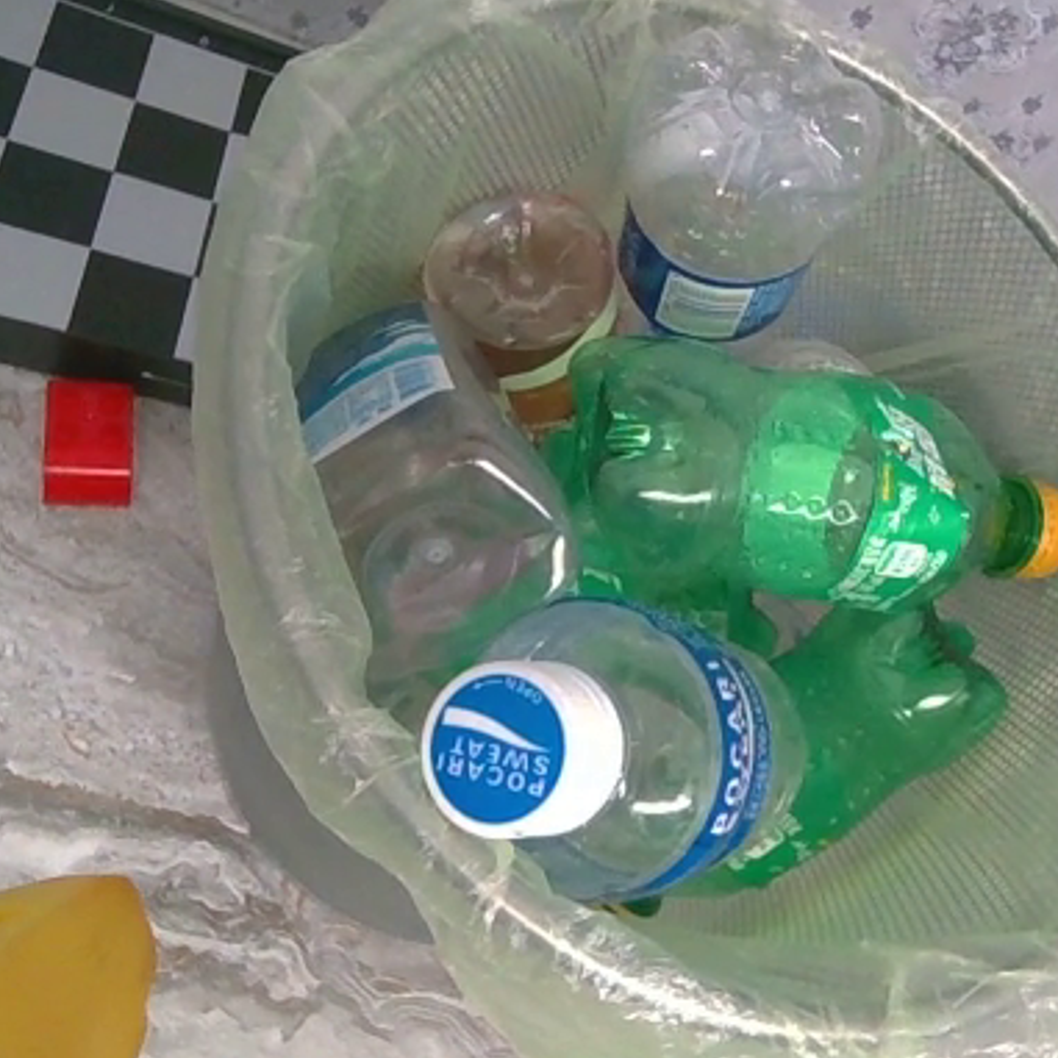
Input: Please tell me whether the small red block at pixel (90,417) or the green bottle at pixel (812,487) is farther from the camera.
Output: the small red block
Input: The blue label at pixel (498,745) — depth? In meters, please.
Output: 0.183 meters
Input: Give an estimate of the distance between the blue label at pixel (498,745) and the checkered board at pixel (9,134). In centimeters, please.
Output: 40.5 centimeters
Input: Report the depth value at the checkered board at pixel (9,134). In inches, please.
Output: 17.3 inches
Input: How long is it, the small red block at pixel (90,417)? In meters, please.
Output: 0.050 meters
